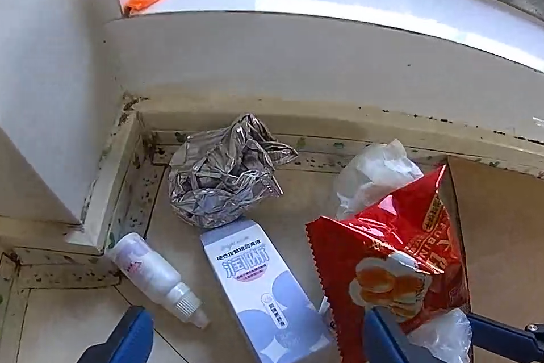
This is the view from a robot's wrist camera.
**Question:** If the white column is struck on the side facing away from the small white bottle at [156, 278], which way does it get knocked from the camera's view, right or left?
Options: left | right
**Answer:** right

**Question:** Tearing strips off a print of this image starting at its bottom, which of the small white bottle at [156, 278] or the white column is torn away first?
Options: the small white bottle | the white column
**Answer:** the small white bottle

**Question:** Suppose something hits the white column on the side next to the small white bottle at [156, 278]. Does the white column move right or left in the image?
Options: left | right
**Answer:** left

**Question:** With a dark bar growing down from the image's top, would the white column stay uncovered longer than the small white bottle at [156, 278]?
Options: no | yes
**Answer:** no

